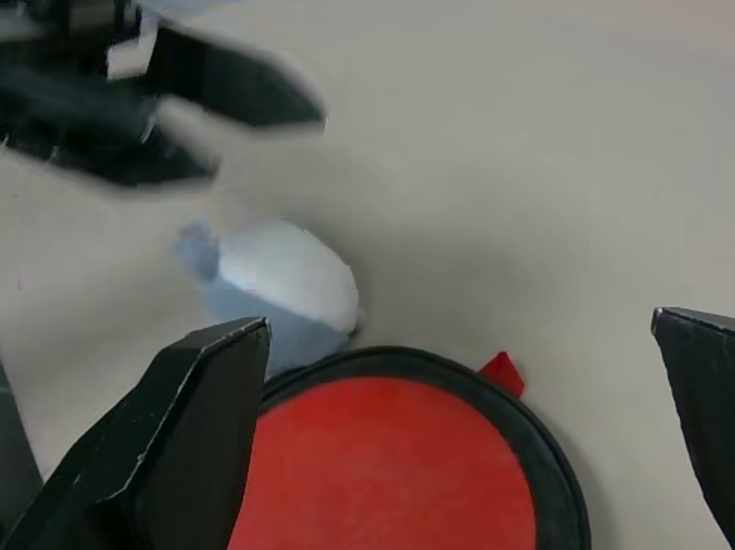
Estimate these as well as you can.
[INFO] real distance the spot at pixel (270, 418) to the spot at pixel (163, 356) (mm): 207
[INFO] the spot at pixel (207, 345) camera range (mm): 82
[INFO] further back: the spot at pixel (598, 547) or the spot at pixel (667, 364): spot at pixel (598, 547)
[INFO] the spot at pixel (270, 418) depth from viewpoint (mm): 276
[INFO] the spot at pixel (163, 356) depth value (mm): 77
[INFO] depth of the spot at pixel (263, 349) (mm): 102
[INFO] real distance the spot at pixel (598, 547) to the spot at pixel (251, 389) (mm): 188
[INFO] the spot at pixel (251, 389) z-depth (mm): 95
